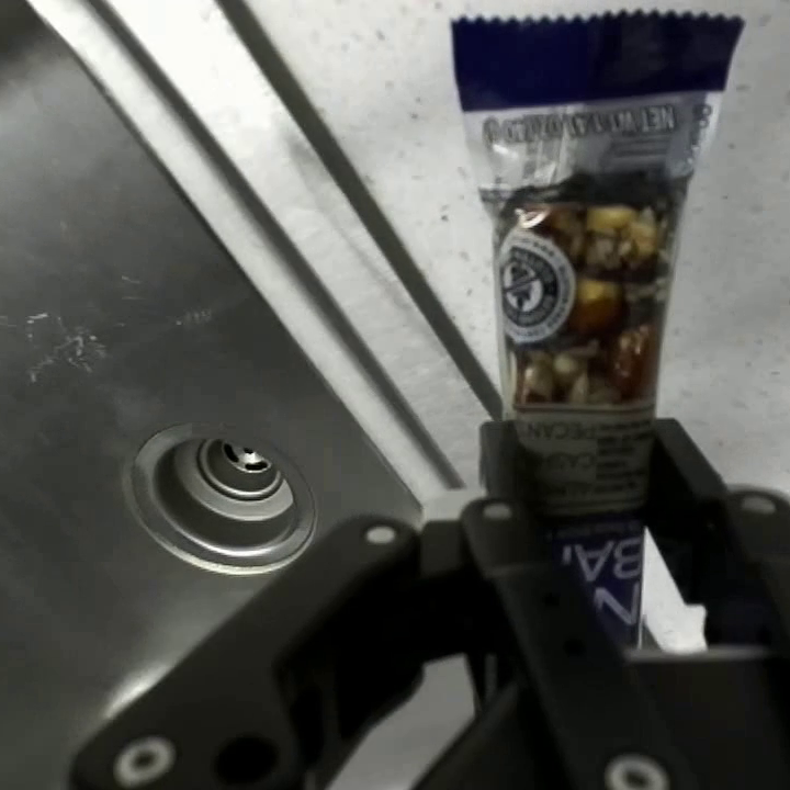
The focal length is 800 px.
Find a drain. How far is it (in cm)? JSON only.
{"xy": [222, 497], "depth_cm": 50.7}
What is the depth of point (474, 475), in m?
0.283
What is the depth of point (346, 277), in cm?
24.6
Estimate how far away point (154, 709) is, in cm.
8.6
